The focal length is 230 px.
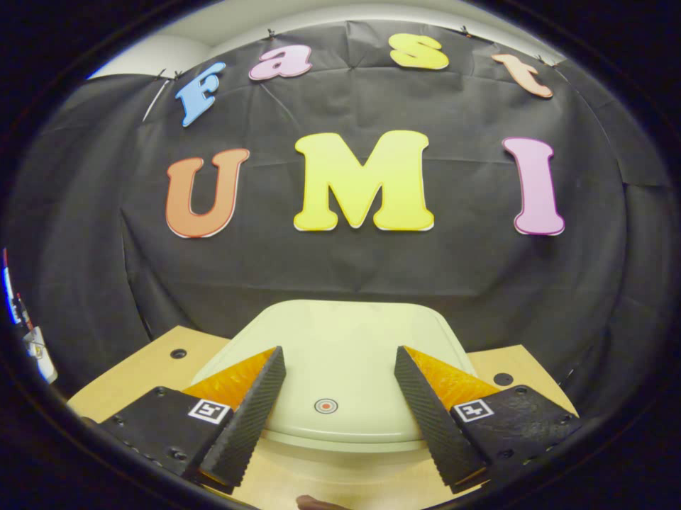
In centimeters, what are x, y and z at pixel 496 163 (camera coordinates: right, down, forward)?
(39.9, -27.3, 43.1)

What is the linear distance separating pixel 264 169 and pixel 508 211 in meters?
0.668

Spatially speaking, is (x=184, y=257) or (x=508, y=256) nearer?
(x=508, y=256)

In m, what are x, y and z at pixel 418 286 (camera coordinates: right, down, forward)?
(0.200, 0.090, 0.546)

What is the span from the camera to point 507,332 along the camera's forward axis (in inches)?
19.75

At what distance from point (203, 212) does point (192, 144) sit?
30.2cm

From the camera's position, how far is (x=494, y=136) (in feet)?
1.359

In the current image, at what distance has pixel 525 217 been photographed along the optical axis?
0.423m

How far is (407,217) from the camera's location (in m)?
0.534

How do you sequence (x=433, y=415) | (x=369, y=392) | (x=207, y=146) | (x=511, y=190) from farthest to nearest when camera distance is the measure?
(x=207, y=146) → (x=511, y=190) → (x=369, y=392) → (x=433, y=415)

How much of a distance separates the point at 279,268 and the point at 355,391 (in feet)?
1.667

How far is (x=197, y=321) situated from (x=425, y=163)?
89.9cm

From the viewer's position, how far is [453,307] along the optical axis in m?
0.530

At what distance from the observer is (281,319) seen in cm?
23.0

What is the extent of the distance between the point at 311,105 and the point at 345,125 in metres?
0.143

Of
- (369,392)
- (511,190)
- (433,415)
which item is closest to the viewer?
(433,415)

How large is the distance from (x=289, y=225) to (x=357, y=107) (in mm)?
434

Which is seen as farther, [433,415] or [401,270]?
[401,270]

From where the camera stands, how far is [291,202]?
57.8cm

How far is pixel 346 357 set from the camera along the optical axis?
0.541 feet

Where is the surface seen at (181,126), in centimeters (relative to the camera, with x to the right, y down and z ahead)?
(-59.4, -55.8, 54.6)

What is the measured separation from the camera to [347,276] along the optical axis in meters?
0.581

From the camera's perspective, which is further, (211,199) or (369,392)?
(211,199)
